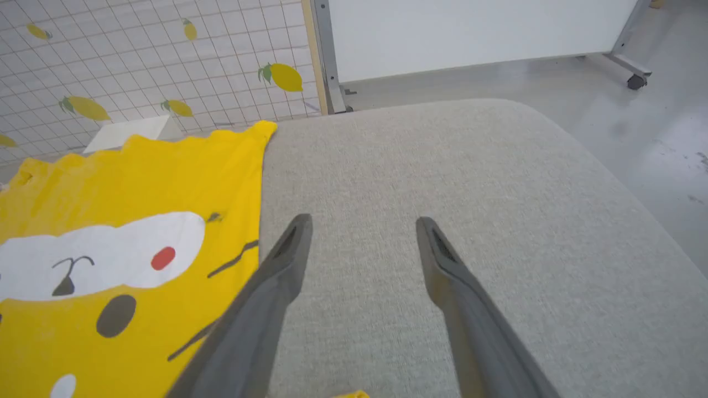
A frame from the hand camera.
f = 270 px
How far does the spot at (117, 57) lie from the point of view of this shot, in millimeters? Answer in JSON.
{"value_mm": 690}
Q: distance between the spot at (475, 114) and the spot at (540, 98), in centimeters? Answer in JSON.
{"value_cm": 91.8}
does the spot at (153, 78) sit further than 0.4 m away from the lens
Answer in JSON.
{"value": true}
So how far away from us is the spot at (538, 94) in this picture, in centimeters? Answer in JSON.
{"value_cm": 107.3}
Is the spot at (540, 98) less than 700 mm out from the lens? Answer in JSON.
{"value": false}
